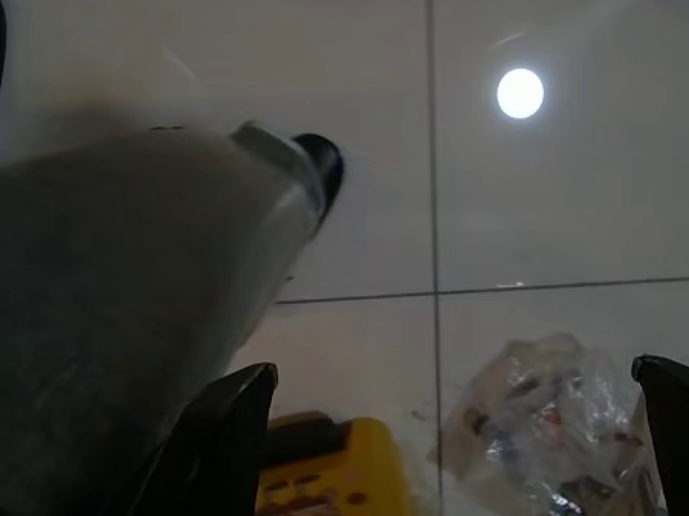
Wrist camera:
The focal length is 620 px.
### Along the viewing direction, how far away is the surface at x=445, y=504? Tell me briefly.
Around 658 millimetres.

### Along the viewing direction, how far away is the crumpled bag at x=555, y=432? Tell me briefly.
Around 593 millimetres.

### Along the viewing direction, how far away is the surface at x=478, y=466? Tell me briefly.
Around 595 millimetres.

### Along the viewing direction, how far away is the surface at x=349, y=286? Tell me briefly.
Around 617 millimetres.

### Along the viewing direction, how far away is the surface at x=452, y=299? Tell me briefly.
Around 613 millimetres.

